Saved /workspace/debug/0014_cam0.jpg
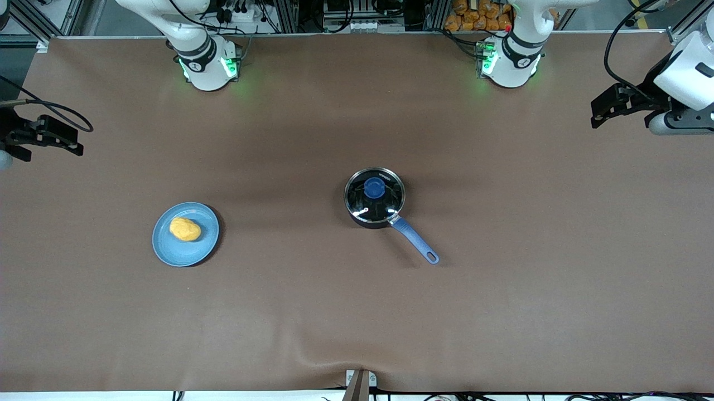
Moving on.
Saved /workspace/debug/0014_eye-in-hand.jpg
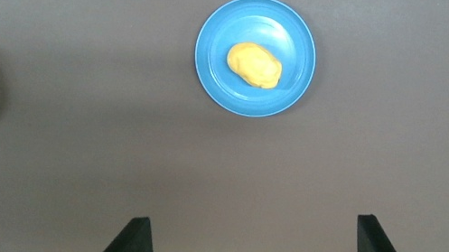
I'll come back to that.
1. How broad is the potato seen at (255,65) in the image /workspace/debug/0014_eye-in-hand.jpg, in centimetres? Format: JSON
{"value_cm": 5.8}
